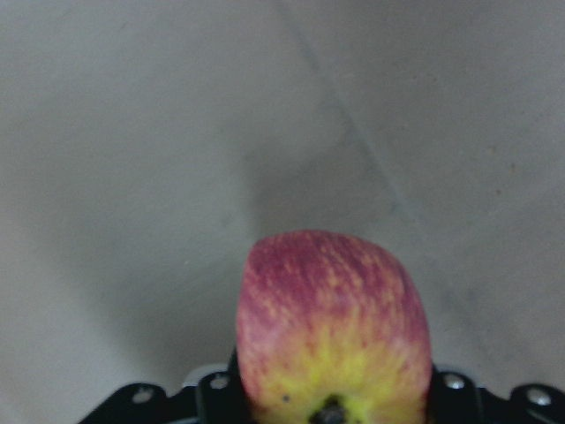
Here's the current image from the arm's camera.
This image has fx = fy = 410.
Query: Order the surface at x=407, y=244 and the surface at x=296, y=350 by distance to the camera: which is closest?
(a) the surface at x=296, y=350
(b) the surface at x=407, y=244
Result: a
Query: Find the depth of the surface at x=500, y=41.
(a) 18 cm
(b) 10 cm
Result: a
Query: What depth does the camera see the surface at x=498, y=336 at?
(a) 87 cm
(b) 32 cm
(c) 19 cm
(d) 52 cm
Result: c
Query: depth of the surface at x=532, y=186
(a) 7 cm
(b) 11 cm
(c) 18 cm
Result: c
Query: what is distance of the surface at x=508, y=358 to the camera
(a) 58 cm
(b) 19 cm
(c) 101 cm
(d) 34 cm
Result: b
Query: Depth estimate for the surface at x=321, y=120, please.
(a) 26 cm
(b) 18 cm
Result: b
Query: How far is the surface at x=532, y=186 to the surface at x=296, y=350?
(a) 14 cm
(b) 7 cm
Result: a
